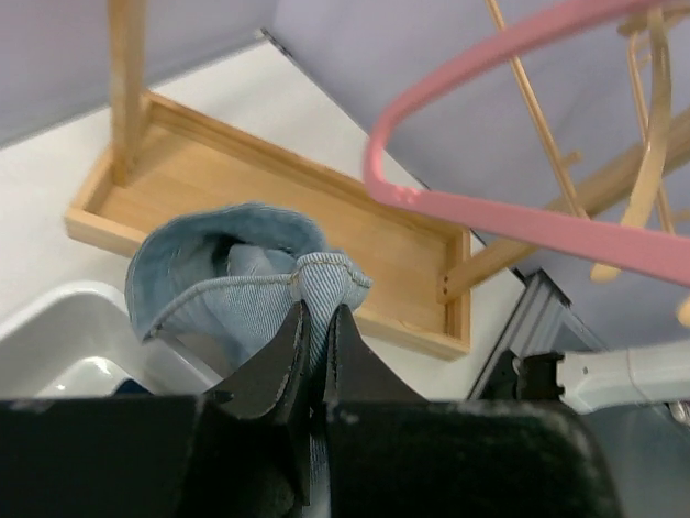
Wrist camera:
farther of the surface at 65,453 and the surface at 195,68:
surface at 195,68
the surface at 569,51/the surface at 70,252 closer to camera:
surface at 70,252
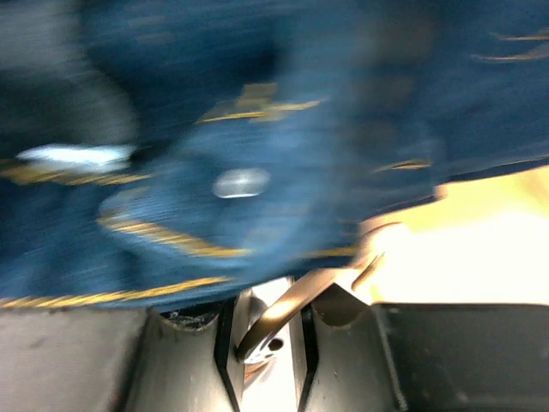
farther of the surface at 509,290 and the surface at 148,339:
surface at 509,290
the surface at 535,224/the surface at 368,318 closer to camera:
surface at 368,318
